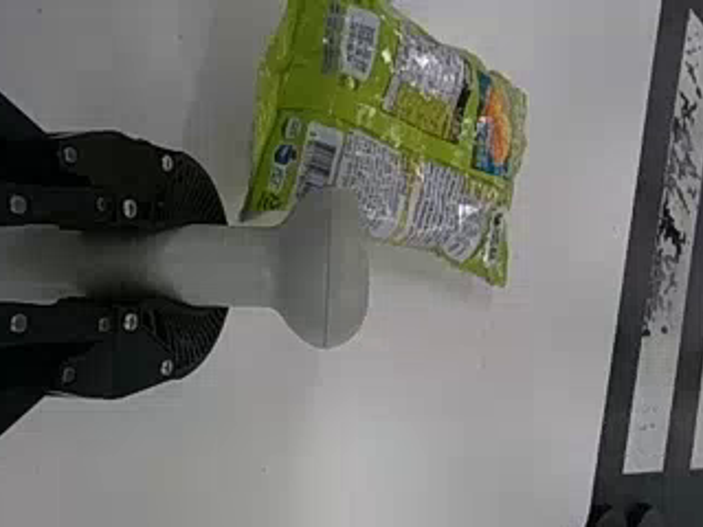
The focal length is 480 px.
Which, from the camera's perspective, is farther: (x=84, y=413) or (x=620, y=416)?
(x=620, y=416)

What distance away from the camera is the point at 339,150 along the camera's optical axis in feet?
0.89

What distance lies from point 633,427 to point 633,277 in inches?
26.67

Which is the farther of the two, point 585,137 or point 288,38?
point 585,137

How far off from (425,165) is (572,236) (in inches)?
9.92

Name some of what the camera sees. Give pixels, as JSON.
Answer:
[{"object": "scanner", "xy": [324, 271]}]

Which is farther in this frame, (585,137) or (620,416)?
(620,416)

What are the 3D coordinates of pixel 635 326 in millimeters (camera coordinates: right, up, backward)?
(1274, -281, -2065)

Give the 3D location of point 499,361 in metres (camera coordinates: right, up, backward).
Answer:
(0.134, -0.088, -0.424)

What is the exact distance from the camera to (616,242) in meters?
0.53

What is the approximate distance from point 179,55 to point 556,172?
0.36m

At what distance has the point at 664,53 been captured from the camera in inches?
83.75

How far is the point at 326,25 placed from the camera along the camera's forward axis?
261 millimetres

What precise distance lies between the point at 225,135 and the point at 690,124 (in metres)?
2.77

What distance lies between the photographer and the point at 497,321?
421mm

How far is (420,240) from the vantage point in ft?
1.05

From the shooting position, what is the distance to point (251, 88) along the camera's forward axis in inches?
11.57

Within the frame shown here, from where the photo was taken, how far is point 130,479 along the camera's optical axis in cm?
26.3
